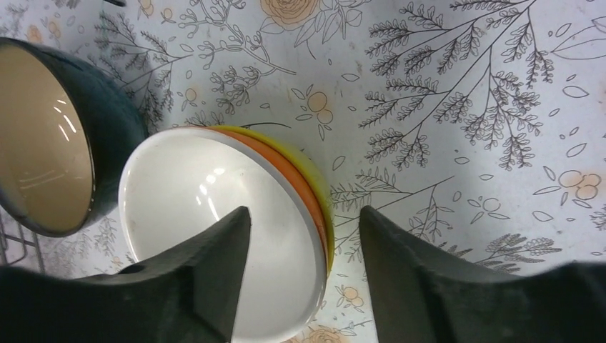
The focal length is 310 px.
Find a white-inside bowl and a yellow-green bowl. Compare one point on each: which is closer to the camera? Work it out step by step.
White-inside bowl: at (194, 175), depth ≈ 18.0 cm
Yellow-green bowl: at (301, 167), depth ≈ 13.8 cm
Compare the depths: 13.8 < 18.0
Closer: yellow-green bowl
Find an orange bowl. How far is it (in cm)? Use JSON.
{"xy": [274, 157], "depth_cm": 12.7}
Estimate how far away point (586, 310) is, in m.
0.032
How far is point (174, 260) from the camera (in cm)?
8.3
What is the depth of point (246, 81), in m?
0.199
